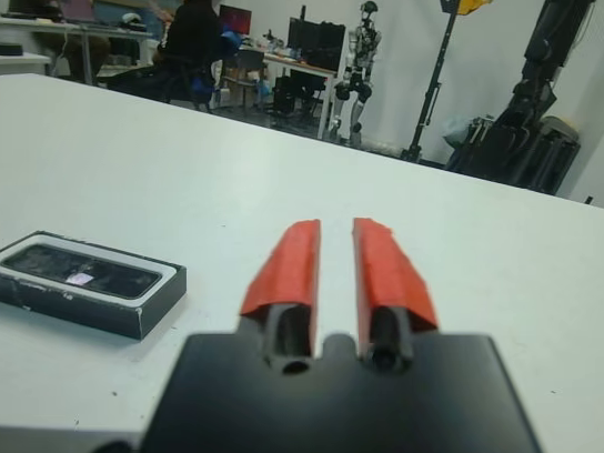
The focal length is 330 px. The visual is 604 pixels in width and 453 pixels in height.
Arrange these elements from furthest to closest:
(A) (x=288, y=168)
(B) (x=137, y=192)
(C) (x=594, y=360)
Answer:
(A) (x=288, y=168) → (B) (x=137, y=192) → (C) (x=594, y=360)

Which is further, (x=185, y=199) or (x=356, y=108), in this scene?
(x=356, y=108)

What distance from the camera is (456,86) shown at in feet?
8.706

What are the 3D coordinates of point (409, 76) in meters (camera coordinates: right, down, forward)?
(0.880, -1.225, 2.759)

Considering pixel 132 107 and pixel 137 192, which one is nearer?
pixel 137 192

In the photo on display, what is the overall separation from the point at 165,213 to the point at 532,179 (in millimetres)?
2643

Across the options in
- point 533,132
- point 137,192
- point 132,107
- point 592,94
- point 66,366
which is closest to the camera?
point 66,366

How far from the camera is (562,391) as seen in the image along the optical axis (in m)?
0.190

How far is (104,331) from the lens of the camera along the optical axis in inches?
7.65

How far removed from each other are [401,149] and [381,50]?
796 mm

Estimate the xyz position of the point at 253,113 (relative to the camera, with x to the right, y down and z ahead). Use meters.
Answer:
(-0.453, -1.072, 3.355)

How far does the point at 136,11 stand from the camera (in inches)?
131.21

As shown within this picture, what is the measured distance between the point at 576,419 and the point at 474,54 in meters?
3.002

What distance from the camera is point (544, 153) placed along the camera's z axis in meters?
2.175

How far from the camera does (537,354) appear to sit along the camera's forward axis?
217 mm

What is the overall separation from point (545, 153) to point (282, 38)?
2535 millimetres

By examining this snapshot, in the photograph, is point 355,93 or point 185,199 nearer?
point 185,199

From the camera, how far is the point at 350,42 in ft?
8.374

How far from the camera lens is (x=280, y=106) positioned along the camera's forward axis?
11.314 feet

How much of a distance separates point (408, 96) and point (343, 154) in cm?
254.9

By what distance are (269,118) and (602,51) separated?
265.0 centimetres

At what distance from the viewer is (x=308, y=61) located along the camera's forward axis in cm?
311.6

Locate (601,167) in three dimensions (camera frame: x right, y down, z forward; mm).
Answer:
(2022, -410, 2088)
